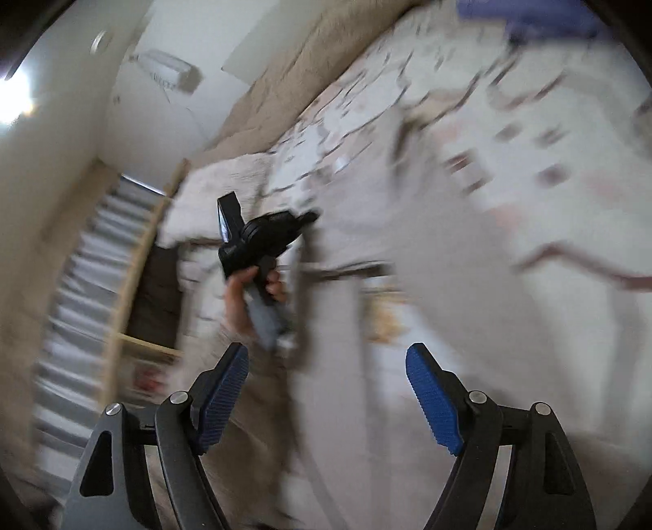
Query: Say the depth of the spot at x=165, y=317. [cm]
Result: About 79.6 cm.
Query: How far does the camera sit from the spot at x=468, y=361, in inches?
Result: Depth: 7.3 in.
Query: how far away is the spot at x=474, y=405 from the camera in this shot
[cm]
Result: Somewhere near 6.6 cm.
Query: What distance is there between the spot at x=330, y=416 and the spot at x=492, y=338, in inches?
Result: Straight line: 8.4 in.
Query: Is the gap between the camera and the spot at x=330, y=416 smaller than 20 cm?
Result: no
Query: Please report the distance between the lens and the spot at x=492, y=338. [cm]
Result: Roughly 17.6 cm from the viewpoint.
